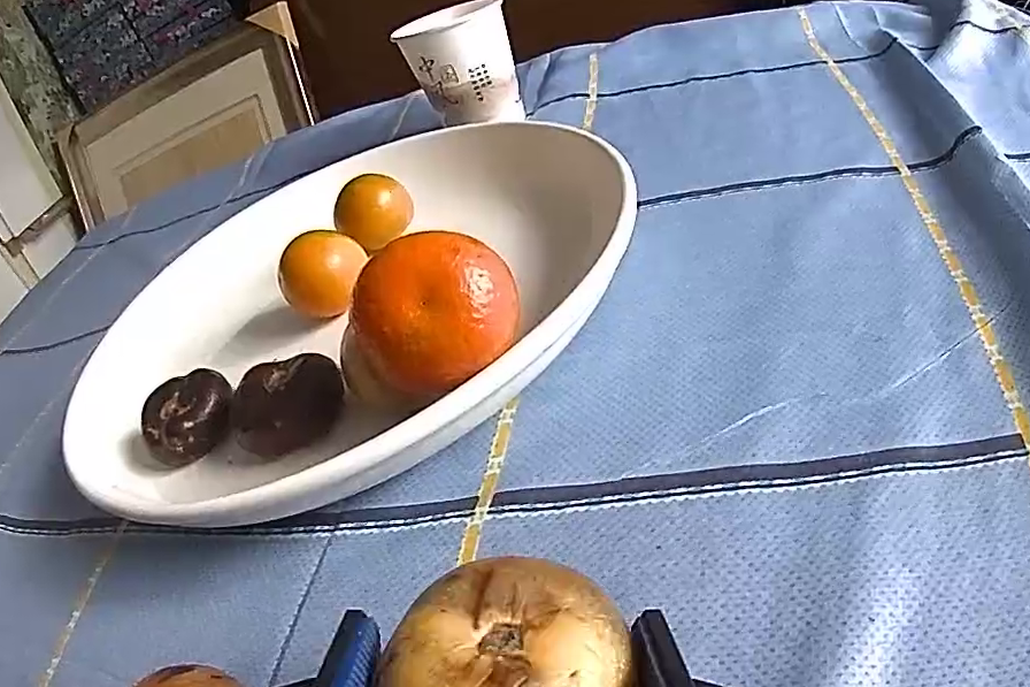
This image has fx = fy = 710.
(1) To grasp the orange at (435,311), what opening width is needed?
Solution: 4.5 cm
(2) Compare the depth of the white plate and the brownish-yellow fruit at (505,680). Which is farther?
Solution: The white plate
